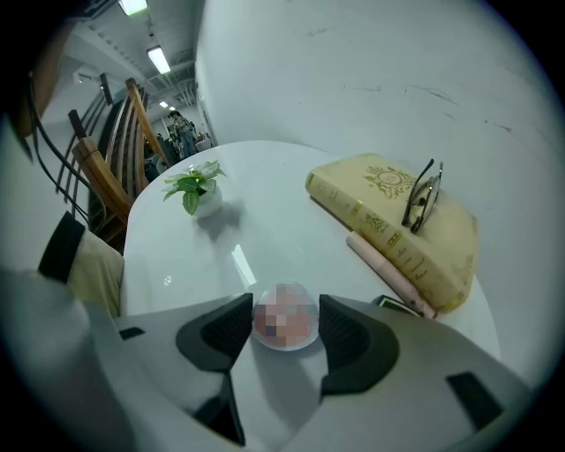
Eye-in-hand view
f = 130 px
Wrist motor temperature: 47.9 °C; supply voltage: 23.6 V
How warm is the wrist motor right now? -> 47.9 °C
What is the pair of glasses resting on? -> A thick, pale yellow book.
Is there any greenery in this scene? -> Yes, there is a small green plant in a white pot.
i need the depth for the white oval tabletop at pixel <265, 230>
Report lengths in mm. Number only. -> 169
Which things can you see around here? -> I can see a white table, a potted plant, a yellowish book, a pair of glasses, a pinkish tube-like object, a small round object between the gripper's fingers, and some wooden furniture in the background.
